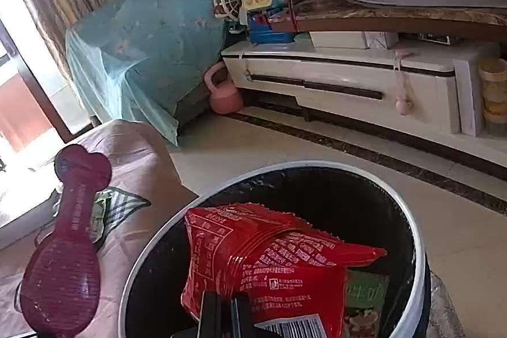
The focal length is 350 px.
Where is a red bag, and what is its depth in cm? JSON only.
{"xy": [270, 268], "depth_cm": 13.0}
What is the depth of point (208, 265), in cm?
14.1
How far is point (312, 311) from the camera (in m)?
0.126
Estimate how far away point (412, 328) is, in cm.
14.3
